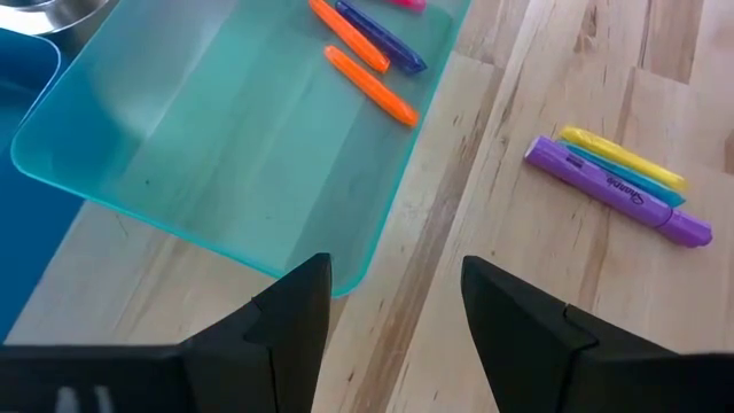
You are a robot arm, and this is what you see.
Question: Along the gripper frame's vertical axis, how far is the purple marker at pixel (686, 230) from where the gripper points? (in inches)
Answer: Down: 1.3in.

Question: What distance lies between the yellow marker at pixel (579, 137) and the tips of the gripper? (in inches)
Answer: 8.2in.

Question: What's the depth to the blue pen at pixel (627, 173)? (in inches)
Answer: 9.6in.

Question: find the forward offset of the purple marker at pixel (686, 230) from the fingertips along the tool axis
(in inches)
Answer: 4.5in.

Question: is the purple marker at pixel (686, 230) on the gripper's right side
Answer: Yes.

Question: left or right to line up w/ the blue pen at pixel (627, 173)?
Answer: Right.

